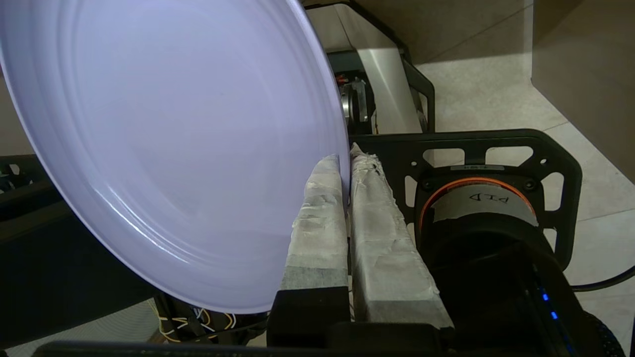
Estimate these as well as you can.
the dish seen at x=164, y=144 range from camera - 20.7 cm
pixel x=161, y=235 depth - 23.6 cm
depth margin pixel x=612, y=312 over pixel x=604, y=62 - 58.3 cm
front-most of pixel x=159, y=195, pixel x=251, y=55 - Pixel x=251, y=55
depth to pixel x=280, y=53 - 14.1 cm
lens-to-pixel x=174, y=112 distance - 19.2 cm
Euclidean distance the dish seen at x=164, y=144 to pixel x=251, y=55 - 9.6 cm
